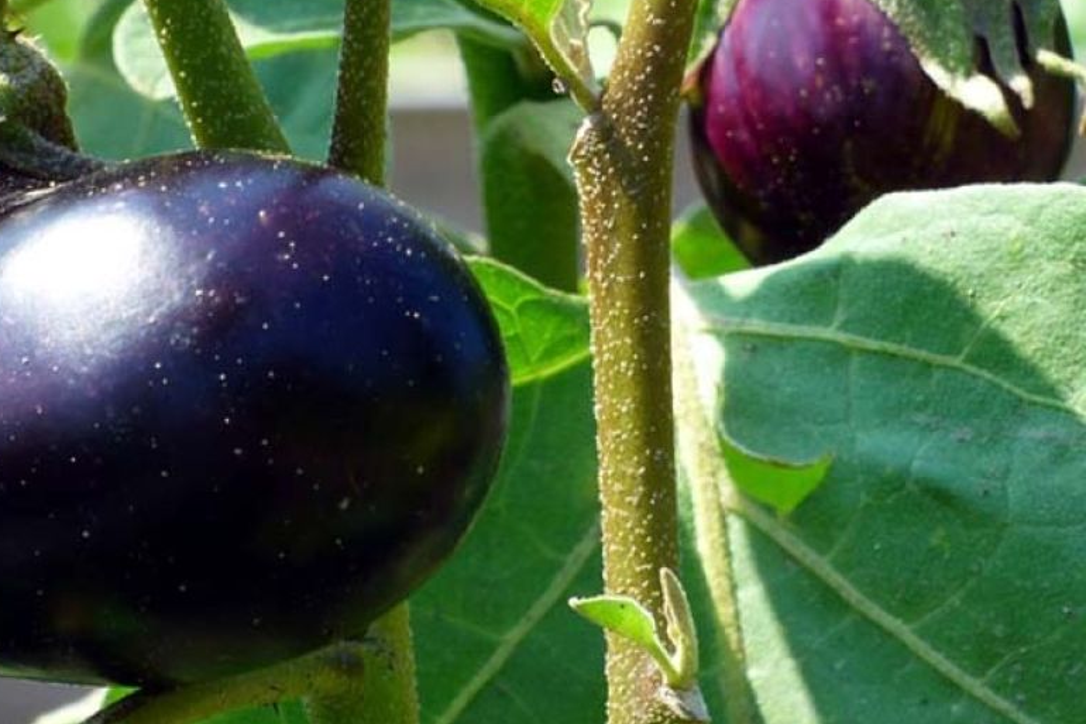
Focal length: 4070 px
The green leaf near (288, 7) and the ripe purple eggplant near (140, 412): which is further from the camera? The green leaf is deeper.
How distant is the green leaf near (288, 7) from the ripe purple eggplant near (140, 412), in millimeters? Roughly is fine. About 234 mm apart.
